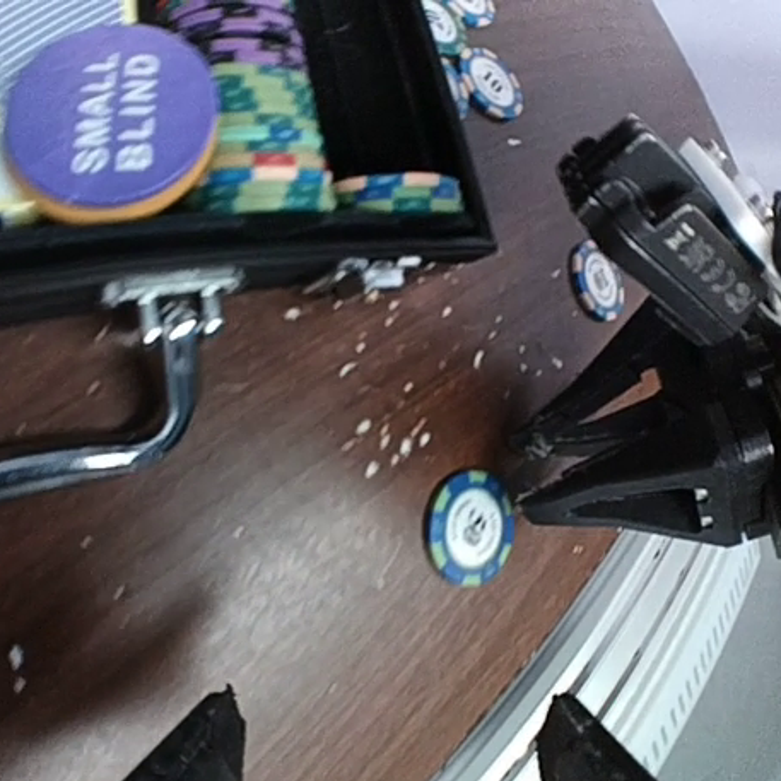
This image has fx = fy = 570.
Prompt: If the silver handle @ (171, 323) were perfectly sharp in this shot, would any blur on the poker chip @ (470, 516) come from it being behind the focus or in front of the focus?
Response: behind the focus

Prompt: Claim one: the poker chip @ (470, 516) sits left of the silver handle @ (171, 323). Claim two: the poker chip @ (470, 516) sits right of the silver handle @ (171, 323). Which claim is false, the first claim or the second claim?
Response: the first claim

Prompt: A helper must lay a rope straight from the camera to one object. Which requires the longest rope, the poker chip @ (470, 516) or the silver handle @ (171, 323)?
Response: the poker chip

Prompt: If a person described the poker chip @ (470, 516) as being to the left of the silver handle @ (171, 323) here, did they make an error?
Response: yes

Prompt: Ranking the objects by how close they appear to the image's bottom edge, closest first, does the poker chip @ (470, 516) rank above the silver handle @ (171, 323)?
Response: yes

